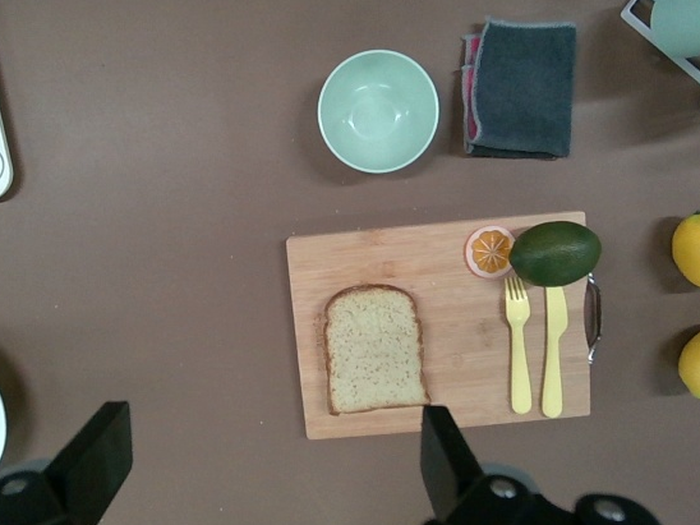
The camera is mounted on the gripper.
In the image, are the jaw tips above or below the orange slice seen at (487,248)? Below.
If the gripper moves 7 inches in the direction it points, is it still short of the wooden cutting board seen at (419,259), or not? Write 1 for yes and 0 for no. 1
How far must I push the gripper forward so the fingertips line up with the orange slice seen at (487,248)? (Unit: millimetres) 375 millimetres.
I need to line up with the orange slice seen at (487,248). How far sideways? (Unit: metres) 0.204 metres to the right.
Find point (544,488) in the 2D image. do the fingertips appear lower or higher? Higher.
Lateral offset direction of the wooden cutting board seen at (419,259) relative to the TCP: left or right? Right.
